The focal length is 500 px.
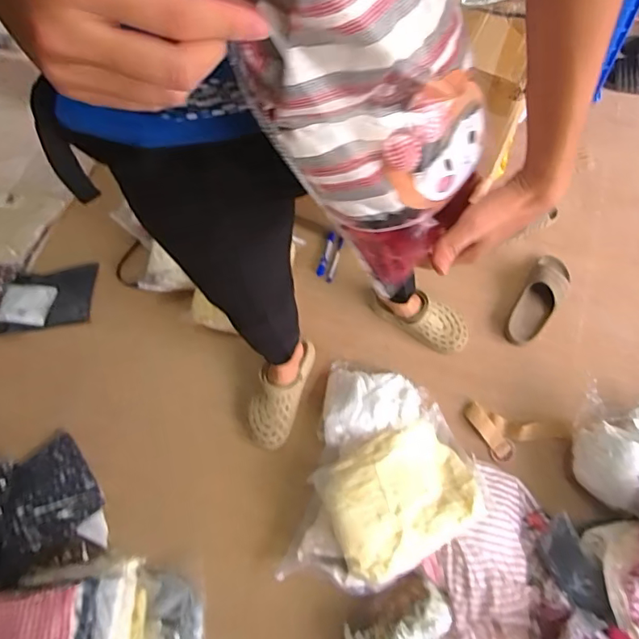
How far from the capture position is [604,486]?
967 millimetres

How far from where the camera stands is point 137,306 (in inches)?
55.55

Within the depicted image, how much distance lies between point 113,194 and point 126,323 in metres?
0.354

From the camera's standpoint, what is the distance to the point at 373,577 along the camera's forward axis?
100.9cm

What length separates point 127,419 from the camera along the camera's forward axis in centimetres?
131.8

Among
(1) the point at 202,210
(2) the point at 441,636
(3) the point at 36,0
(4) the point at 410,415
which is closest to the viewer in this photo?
(3) the point at 36,0

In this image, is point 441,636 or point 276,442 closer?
point 441,636

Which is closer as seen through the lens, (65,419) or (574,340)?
(574,340)

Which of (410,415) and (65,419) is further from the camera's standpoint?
(65,419)

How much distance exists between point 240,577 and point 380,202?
98.6 centimetres

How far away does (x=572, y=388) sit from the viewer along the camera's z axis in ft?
3.663

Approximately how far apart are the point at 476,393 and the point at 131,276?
0.951m

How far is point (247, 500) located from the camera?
119.5cm

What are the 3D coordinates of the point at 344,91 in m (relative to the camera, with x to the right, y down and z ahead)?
(0.017, -0.138, 0.287)

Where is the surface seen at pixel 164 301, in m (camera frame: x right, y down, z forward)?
(-0.373, -0.057, 1.343)

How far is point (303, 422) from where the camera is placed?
47.82 inches

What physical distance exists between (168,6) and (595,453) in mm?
1086

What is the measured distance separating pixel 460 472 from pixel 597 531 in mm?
291

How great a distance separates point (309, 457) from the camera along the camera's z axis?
1174 millimetres

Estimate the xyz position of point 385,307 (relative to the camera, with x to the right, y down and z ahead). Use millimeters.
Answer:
(173, -35, 1229)

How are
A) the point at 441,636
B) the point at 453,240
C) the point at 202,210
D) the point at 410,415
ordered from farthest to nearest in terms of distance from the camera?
the point at 410,415
the point at 441,636
the point at 202,210
the point at 453,240

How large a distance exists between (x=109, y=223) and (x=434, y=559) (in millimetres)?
1204

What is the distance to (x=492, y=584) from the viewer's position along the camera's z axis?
99.0 cm
